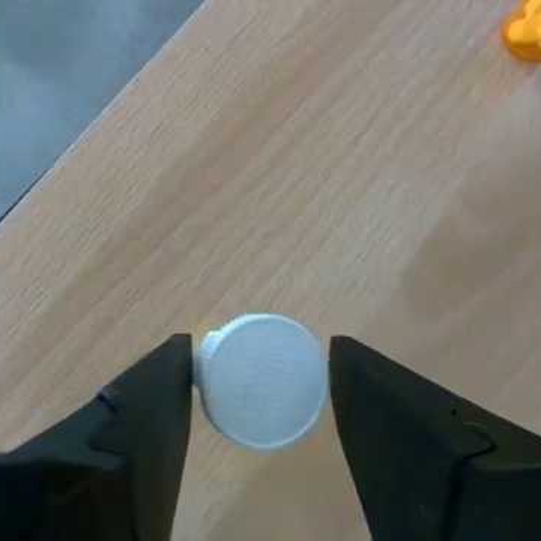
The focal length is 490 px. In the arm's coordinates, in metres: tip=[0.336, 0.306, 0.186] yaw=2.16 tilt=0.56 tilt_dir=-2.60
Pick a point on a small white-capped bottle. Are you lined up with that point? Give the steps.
Small white-capped bottle: pixel (259, 380)
Where the gripper would land: (270, 359)
Gap right in the image ≈ -0.004 m
Gap up in the image ≈ -0.004 m
Image right, in the arm's axes = (cos(yaw), sin(yaw)) = (cos(2.16), sin(2.16)) = (-0.556, 0.831)
Image up, in the arm's axes = (-sin(yaw), cos(yaw)) = (-0.831, -0.556)
Move = gap right × image right + gap up × image up = -0.004 × (-0.556, 0.831) + (-0.004) × (-0.831, -0.556) = (0.006, -0.001) m
New position = tip + move = (0.336, 0.306) + (0.006, -0.001) = (0.342, 0.305) m
Length of the move = √(0.006² + (-0.001)²) = 0.006 m
Lined up (within 0.02 m)? 0.006 < 0.02, so yes
